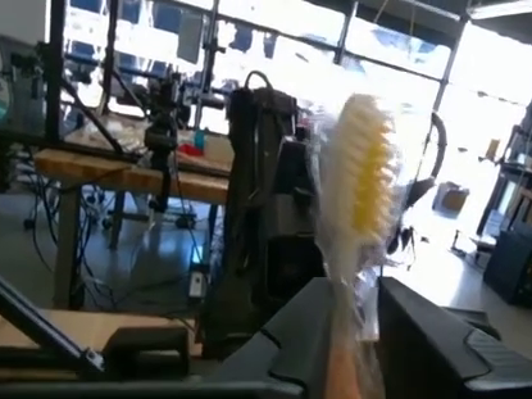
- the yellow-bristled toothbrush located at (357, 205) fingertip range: 2.6 cm
